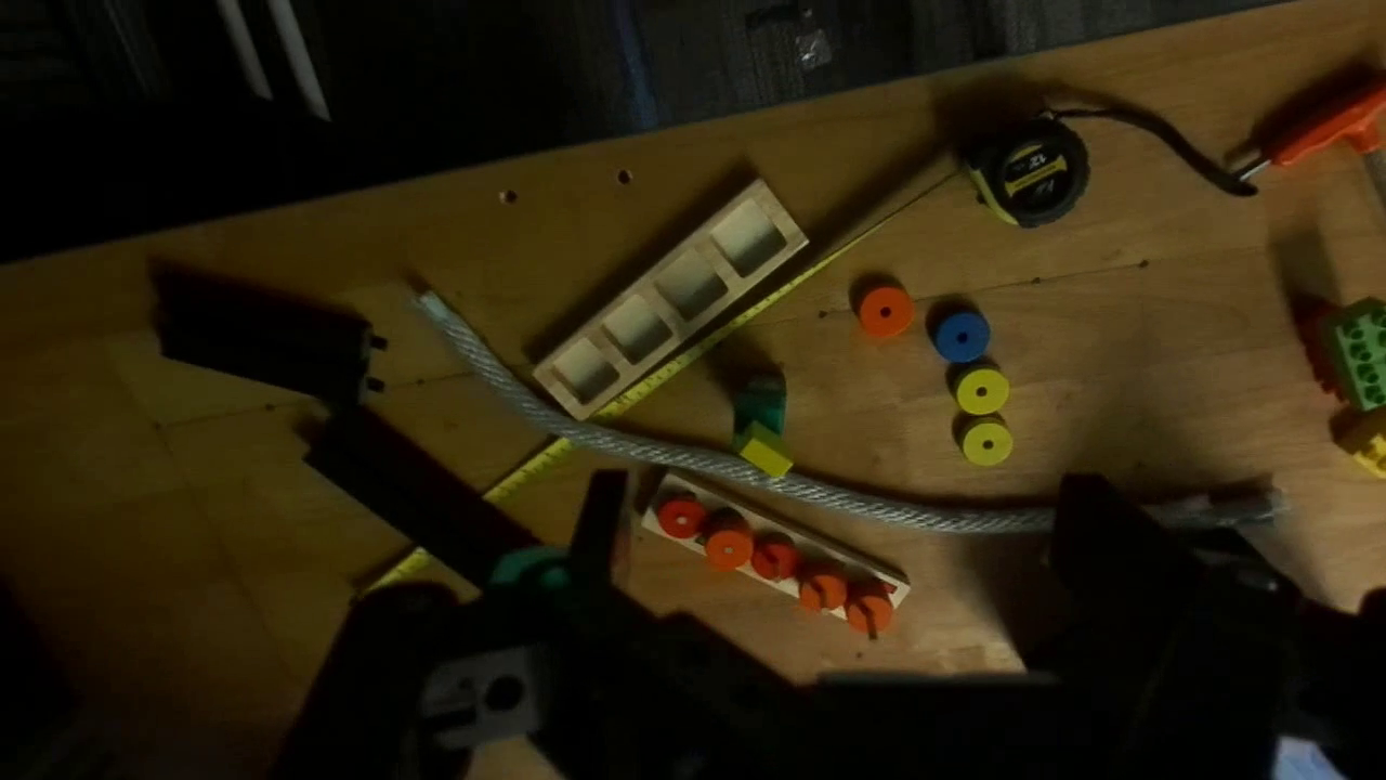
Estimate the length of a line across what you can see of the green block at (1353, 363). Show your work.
Physical span ≈ 6.5 cm
Opposite edges: (1353, 303), (1353, 405)
Span in pixels = 405 - 303 = 102 px
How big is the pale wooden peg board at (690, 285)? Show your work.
Physical span ≈ 21.5 cm
Opposite edges: (554, 397), (785, 209)
Span in pixels = sqrt((785 - 554)^2 + (397 - 209)^2) = 298 px
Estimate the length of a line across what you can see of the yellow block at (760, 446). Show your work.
Physical span ≈ 4.0 cm
Opposite edges: (740, 433), (791, 466)
Span in pixels = sqrt((791 - 740)^2 + (466 - 433)^2) = 61 px
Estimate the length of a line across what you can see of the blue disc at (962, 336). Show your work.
Physical span ≈ 3.7 cm
Opposite edges: (933, 336), (989, 336)
Span in pixels = 989 - 933 = 56 px
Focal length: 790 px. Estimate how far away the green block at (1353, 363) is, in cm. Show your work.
Distance from the camera = focal length * physical span / span in pixels = 790 * 6.5 / 102 = 50.3 cm
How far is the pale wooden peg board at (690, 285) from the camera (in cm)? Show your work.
Distance from the camera = focal length * physical span / span in pixels = 790 * 21.5 / 298 = 57.0 cm
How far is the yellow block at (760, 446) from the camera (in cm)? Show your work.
Distance from the camera = focal length * physical span / span in pixels = 790 * 4.0 / 61 = 51.8 cm
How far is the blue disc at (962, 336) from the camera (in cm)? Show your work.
Distance from the camera = focal length * physical span / span in pixels = 790 * 3.7 / 56 = 52.2 cm
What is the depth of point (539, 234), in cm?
55.3
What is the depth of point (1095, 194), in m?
0.512
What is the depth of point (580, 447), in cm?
61.9
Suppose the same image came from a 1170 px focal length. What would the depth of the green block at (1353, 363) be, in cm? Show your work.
Distance from the camera = focal length * physical span / span in pixels = 1170 * 6.5 / 102 = 74.6 cm
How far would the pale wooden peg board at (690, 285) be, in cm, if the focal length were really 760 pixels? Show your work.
Distance from the camera = focal length * physical span / span in pixels = 760 * 21.5 / 298 = 54.8 cm
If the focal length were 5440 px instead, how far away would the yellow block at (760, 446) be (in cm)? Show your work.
Distance from the camera = focal length * physical span / span in pixels = 5440 * 4.0 / 61 = 356.7 cm
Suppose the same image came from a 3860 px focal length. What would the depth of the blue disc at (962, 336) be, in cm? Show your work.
Distance from the camera = focal length * physical span / span in pixels = 3860 * 3.7 / 56 = 255.0 cm
